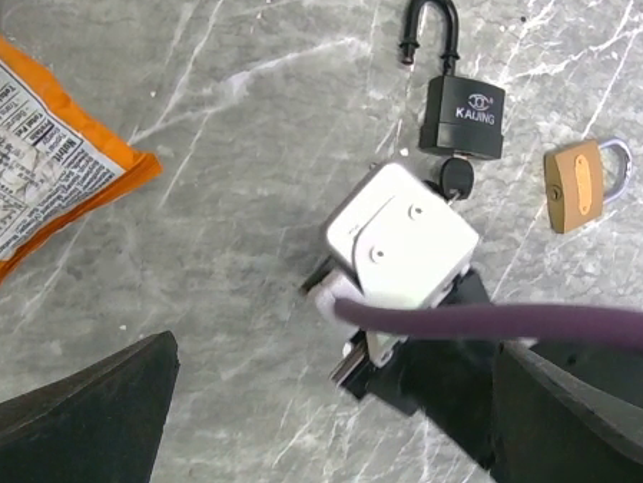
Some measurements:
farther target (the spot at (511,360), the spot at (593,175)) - The spot at (593,175)
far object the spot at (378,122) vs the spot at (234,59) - The spot at (378,122)
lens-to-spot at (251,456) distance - 361 mm
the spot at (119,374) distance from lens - 115 mm
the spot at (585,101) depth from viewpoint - 460 mm
